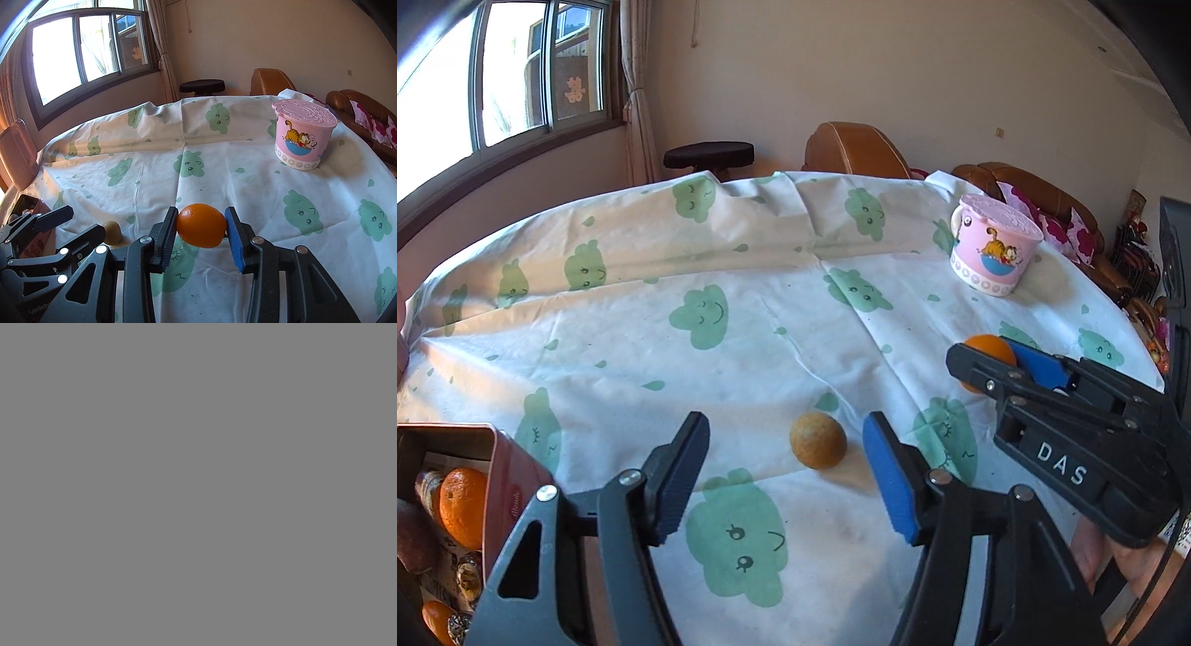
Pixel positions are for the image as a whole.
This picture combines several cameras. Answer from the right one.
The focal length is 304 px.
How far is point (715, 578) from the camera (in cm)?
9.7
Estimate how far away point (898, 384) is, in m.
0.178
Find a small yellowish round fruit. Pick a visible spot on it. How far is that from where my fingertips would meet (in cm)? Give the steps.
Where the fingertips would meet: at (784, 418), depth ~ 13.1 cm
Small yellowish round fruit: at (818, 439), depth ~ 13.2 cm
Forward = object depth - fingertip depth = 13.2 - 13.1 = 0.1 cm
Right of the fingertips ~ 1.5 cm
Down from the fingertips ~ 1.0 cm
Straight-line distance = sqrt(forward**2 + right**2 + down**2) = sqrt(0.1**2 + 1.5**2 + 1.0**2) = 1.8 cm
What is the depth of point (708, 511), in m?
0.120
